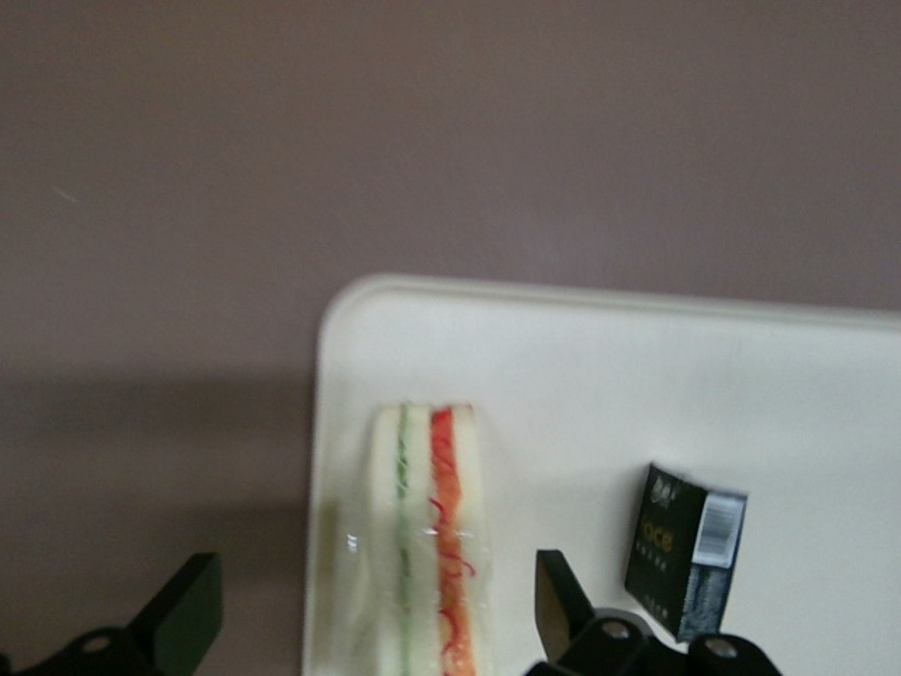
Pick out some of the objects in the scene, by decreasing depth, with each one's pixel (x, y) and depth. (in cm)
1. white tray: [573, 395]; 30.1 cm
2. small black box: [680, 568]; 26.3 cm
3. wrapped sandwich: [420, 609]; 21.3 cm

